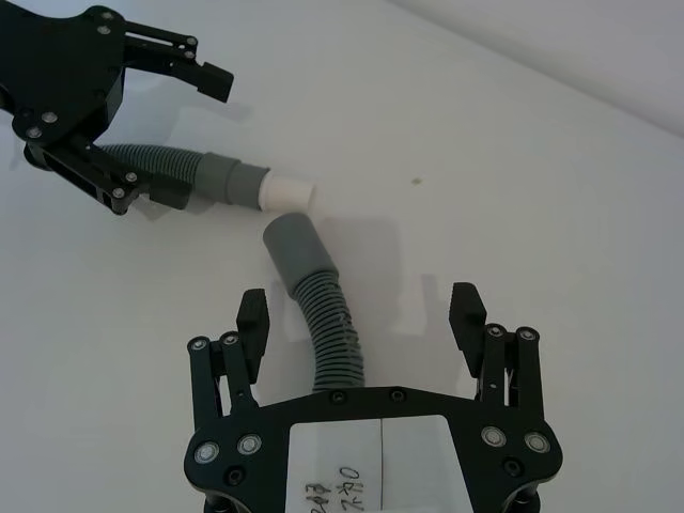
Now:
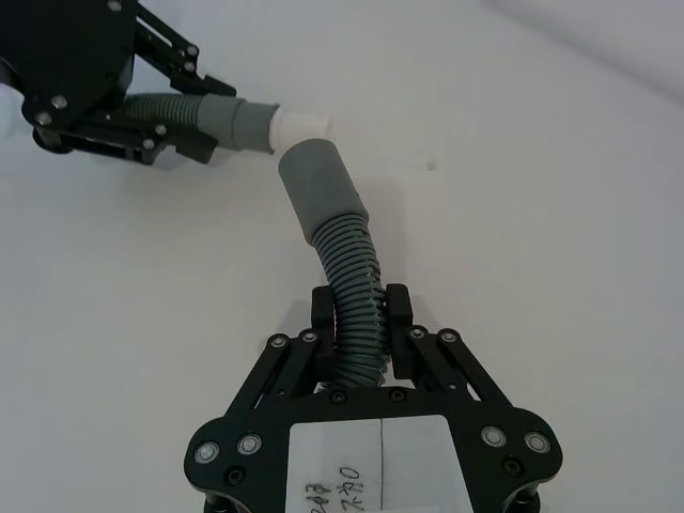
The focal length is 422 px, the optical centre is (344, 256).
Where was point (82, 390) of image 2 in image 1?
[89, 411]
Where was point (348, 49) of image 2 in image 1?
[325, 123]
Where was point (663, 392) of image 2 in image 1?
[589, 402]
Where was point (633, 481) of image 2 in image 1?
[566, 478]
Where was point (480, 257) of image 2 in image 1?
[435, 291]
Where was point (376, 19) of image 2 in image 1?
[348, 99]
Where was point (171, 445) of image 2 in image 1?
[167, 457]
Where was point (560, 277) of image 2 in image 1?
[502, 307]
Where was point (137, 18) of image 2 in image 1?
moved
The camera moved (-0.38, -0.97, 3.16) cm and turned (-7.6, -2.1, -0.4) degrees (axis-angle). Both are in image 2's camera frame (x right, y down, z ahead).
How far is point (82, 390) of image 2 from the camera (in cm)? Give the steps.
Match in image 1: (89, 411)
Lens distortion: small
With the camera's turn undone = (89, 411) rotated by (7.6, 2.1, 0.4) degrees = (118, 346)
Shift in y = 346 − 390 = -44 px
Pixels from centre = 346 − 256 = 90 px
Depth = (focal length × move down − pixels from centre × move ahead) / shift = (422 × (-0.97) − 90 × 3.16) / (-44) = (-409.34 − 284.4) / (-44) = -693.74 / (-44) = 15.8 cm
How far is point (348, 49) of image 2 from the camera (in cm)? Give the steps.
Match in image 1: (325, 123)
Lens distortion: small
With the camera's turn undone = (325, 123) rotated by (7.6, 2.1, 0.4) degrees = (341, 58)
Shift in y = 58 − 49 = 9 px, too small to triangulate
Estimated depth ≈ 21.5 cm
